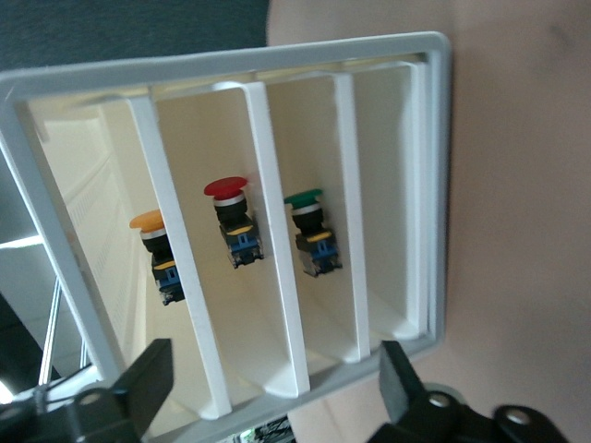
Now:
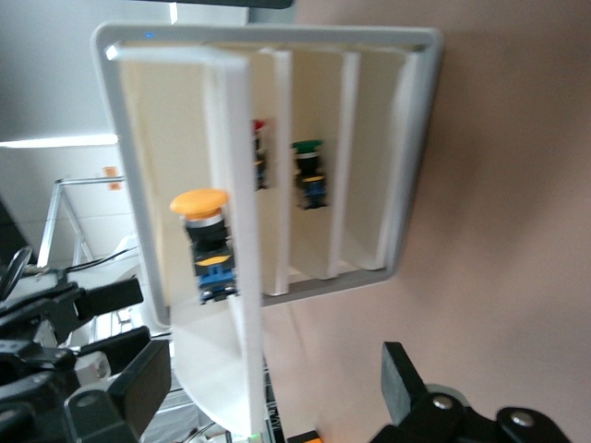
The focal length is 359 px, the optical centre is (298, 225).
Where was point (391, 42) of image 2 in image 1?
[388, 54]
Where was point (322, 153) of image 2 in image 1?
[325, 205]
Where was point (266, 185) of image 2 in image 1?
[261, 255]
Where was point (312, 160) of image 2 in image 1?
[314, 214]
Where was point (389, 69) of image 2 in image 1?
[388, 91]
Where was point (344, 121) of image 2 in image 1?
[347, 159]
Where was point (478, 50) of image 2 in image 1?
[503, 41]
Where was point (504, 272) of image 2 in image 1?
out of view
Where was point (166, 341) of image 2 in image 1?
on the gripper
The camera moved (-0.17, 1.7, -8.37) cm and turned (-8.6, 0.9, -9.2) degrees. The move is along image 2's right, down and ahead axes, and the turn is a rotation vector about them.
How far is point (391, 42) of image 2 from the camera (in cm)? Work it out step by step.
Same point in image 1: (388, 54)
Lens distortion: small
With the camera's turn undone = (388, 54) rotated by (8.6, -0.9, 9.2) degrees = (422, 2)
Shift in y = 2 - 42 = -40 px
Pixels from centre = 2 - 225 = -223 px
Depth = (focal length * move down - pixels from centre * move ahead) / shift = (359 * 1.7 - (-223) * (-8.37)) / (-40) = (610.3 - 1866.51) / (-40) = -1256.21 / (-40) = 31.4 cm
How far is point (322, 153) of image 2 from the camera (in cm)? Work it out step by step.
Same point in image 1: (325, 205)
Lens distortion: small
With the camera's turn undone = (325, 205) rotated by (8.6, -0.9, 9.2) degrees = (327, 155)
Shift in x = 327 - 322 = 5 px, too small to triangulate
Depth ≈ 41.4 cm
